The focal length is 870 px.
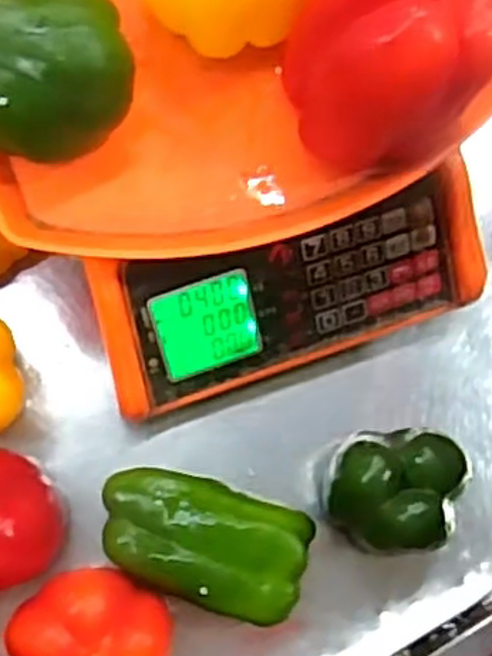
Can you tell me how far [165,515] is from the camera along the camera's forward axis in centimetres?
45.8

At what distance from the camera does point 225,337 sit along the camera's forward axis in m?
0.510

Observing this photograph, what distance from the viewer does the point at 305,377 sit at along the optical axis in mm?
547

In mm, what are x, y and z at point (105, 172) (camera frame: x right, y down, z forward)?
(-71, -77, 446)

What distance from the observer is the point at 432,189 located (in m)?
0.510

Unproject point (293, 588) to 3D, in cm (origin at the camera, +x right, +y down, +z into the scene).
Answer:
(2.6, 14.4, 46.6)

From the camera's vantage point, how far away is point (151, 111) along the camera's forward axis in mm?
453

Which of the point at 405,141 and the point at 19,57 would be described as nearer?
the point at 19,57

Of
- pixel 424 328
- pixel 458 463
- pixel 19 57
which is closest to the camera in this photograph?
pixel 19 57

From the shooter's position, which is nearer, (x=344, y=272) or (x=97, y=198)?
(x=97, y=198)

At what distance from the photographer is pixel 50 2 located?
1.278 feet

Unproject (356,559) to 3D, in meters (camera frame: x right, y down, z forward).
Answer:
(0.071, 0.150, 0.548)

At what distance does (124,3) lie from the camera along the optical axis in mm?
465

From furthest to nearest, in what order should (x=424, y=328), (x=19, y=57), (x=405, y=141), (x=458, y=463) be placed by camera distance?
(x=424, y=328) → (x=458, y=463) → (x=405, y=141) → (x=19, y=57)

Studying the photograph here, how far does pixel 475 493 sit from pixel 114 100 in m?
0.329

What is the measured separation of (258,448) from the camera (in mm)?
538

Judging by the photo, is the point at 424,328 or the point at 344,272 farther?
the point at 424,328

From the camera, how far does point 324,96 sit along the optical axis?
414 mm

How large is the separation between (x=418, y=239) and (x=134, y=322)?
0.567ft

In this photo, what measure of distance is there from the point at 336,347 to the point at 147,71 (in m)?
0.192

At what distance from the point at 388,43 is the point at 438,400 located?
0.251 m

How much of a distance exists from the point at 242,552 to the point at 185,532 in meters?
0.032
